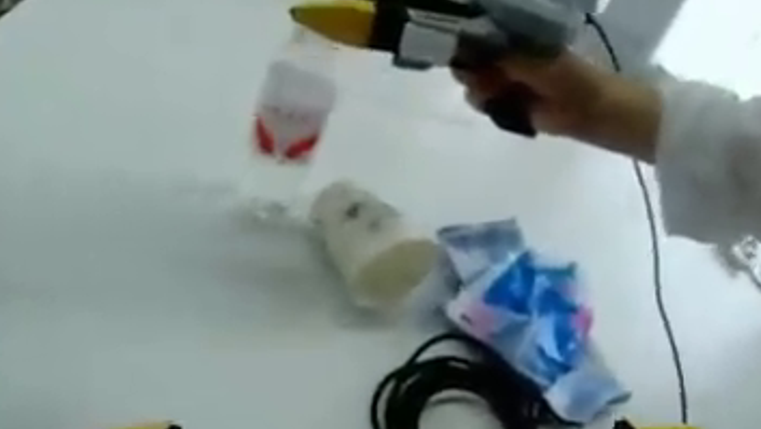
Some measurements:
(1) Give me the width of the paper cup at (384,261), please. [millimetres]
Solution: It's about 57 mm across.
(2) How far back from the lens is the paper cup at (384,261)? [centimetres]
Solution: I'd estimate 30.6 cm.
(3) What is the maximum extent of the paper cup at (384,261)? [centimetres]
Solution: Approximately 9.9 cm.
